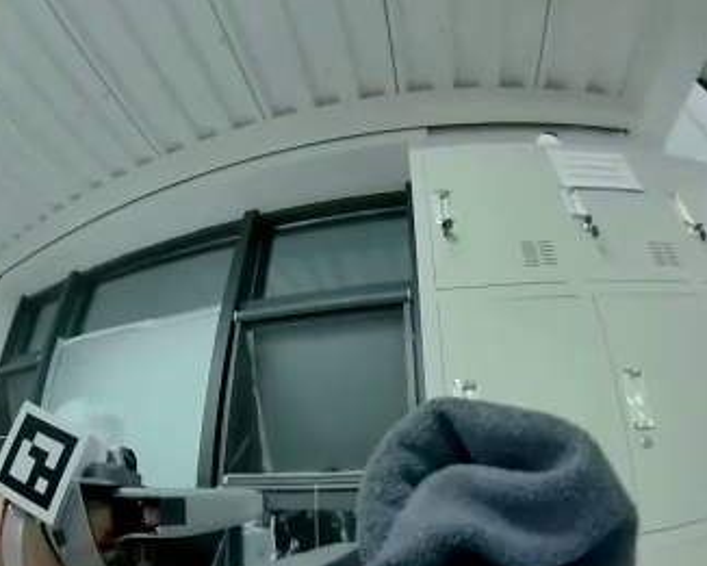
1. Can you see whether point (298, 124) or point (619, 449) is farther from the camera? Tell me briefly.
Point (298, 124) is further away.
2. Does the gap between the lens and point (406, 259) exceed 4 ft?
Yes.
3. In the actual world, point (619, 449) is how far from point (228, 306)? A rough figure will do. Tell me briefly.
I'd say 5 ft.
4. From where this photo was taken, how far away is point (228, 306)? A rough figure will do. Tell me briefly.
About 5 ft.
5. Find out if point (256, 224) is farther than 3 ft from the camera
Yes.
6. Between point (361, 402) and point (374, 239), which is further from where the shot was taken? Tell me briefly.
Looks like point (374, 239).
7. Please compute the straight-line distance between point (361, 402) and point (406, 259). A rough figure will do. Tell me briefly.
The distance is about 3 ft.
